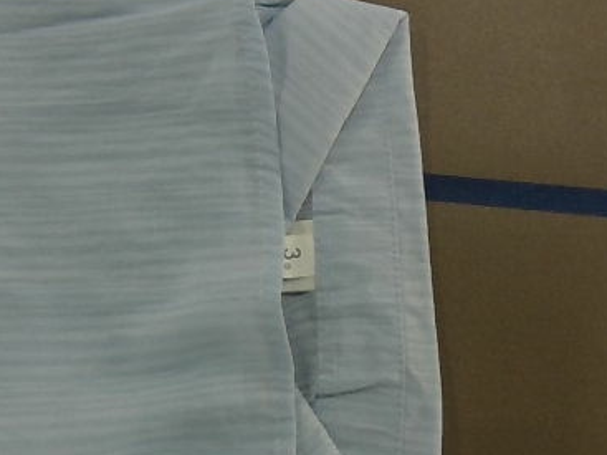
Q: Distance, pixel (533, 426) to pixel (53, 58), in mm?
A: about 218 mm
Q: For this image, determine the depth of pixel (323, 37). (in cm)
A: about 28.1 cm
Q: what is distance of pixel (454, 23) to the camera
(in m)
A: about 0.284 m
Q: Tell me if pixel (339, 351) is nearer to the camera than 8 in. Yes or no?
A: no
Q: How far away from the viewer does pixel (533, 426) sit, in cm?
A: about 25.9 cm
